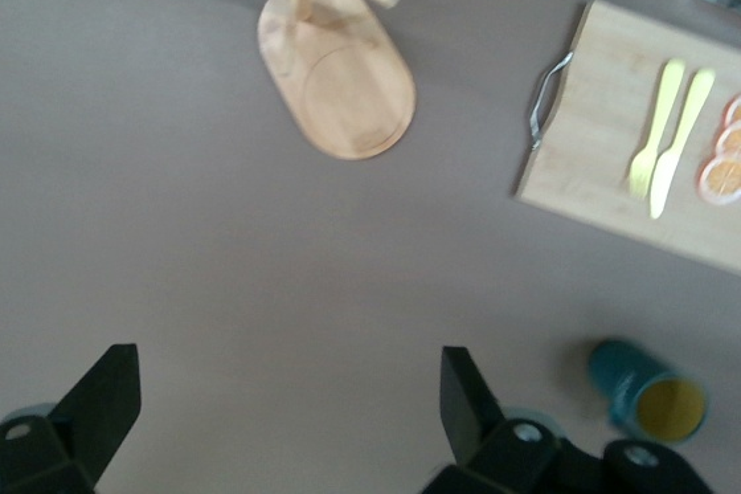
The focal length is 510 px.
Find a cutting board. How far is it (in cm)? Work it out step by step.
Pixel: (598, 122)
Endpoints: (627, 236), (697, 36)
Apparent size = √((697 - 627)² + (236 - 36)²) = 212 px
Physical size ≈ 24.2 cm
Distance from the camera = focal length × physical size / apparent size = 510 × 24.2 / 212 = 58.2 cm
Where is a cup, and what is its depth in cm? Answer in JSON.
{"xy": [659, 404], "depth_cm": 57.9}
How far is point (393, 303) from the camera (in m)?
0.624
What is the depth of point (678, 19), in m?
0.592
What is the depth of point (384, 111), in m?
0.591
